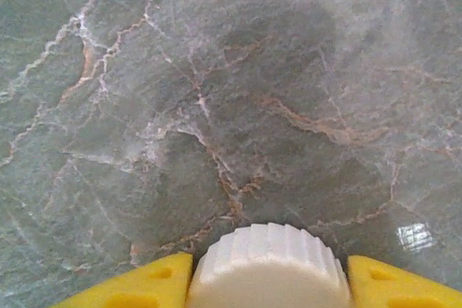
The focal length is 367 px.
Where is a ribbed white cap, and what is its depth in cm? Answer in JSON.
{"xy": [269, 295], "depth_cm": 7.8}
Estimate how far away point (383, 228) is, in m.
0.09
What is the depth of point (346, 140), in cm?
8.9
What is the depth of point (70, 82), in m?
0.09
